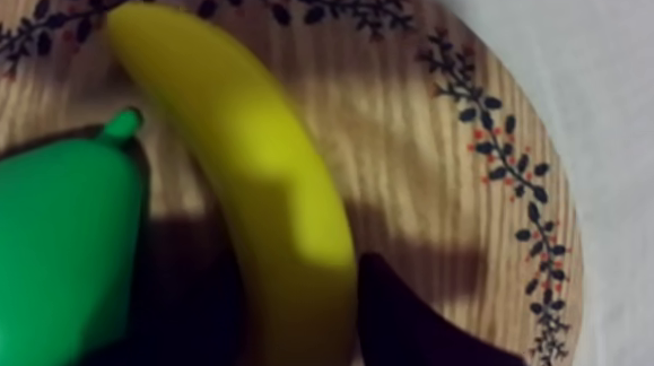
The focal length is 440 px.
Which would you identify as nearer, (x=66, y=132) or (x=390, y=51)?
(x=66, y=132)

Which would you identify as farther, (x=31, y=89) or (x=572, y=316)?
(x=572, y=316)

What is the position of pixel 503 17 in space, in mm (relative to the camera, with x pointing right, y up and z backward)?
(71, 67, -158)

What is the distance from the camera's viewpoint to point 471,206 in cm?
15.0

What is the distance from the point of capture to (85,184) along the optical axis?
90 millimetres

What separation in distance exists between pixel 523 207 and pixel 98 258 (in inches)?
5.59

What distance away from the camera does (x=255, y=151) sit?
4.15 inches

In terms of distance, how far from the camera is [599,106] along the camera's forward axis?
6.99 inches

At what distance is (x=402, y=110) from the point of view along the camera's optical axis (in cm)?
14.2

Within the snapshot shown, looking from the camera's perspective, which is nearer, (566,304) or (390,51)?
(390,51)

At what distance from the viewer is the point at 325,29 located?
133 millimetres

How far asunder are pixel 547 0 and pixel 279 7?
4.78 inches

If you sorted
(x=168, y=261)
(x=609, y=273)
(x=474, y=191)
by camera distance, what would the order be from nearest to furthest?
(x=168, y=261) < (x=474, y=191) < (x=609, y=273)

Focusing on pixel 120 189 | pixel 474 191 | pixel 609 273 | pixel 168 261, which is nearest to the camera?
pixel 120 189

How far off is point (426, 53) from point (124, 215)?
4.19 inches

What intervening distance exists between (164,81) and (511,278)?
0.455ft

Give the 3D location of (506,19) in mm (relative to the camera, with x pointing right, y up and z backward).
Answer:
(73, 66, -159)

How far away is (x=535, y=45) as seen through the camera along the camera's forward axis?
0.164 metres

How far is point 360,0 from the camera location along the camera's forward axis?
0.135 metres

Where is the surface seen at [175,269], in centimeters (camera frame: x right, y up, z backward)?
(-4.7, -2.7, -12.9)

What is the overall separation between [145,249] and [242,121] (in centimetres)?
5.4

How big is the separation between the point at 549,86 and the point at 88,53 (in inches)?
6.86

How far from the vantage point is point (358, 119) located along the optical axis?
0.139 metres
